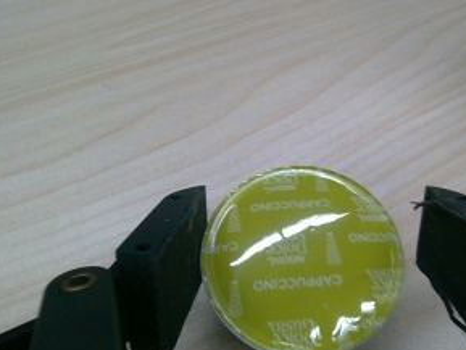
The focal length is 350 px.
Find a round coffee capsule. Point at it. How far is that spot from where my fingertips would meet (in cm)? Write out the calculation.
Where the fingertips would meet: pixel (317, 213), depth ≈ 11.2 cm
Round coffee capsule: pixel (303, 262), depth ≈ 7.6 cm
Forward = object depth − fingertip depth = 7.6 − 11.2 = -3.6 cm
Right of the fingertips ≈ -0.6 cm
Down from the fingertips ≈ 0.8 cm
Total distance = √(forward² + right² + down²) = √((-3.6)² + (-0.6)² + 0.8²) = 3.7 cm
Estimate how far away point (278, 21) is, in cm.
18.8
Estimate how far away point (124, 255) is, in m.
0.065
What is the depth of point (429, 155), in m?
0.151
